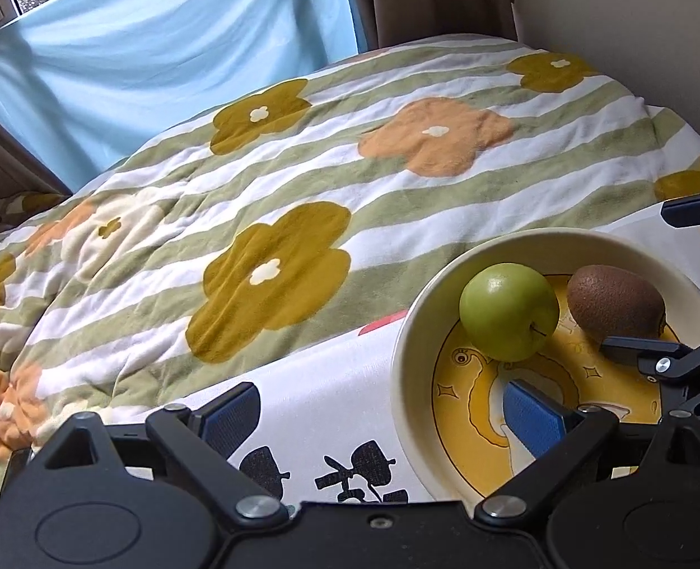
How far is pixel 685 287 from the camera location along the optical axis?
196mm

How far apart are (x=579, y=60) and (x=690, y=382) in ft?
3.333

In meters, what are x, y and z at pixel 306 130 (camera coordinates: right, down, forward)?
(-0.099, -0.337, 0.869)

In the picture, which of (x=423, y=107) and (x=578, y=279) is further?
(x=423, y=107)

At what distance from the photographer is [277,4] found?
45.08 inches

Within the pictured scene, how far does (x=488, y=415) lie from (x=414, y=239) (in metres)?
0.380

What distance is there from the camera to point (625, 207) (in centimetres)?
50.7

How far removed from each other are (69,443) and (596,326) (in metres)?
0.246

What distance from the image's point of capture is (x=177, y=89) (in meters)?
1.219

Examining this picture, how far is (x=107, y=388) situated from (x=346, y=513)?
0.656 m

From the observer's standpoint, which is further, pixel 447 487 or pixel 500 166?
pixel 500 166

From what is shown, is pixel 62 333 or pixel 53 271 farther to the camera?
pixel 53 271

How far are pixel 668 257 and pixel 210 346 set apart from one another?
21.69 inches

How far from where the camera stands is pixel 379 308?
0.508 metres

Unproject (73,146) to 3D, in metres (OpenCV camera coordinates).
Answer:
(-0.993, -0.490, 1.190)

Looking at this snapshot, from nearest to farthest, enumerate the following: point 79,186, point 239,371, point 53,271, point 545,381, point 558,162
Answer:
point 545,381, point 239,371, point 558,162, point 53,271, point 79,186

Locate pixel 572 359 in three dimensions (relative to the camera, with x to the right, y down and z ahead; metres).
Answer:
(0.132, 0.044, 0.220)

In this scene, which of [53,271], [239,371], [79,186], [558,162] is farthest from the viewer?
[79,186]

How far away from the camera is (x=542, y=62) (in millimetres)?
846

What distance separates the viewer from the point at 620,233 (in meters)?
0.279

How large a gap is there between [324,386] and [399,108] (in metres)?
0.729

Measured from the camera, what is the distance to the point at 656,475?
0.057 meters

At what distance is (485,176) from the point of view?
25.18 inches
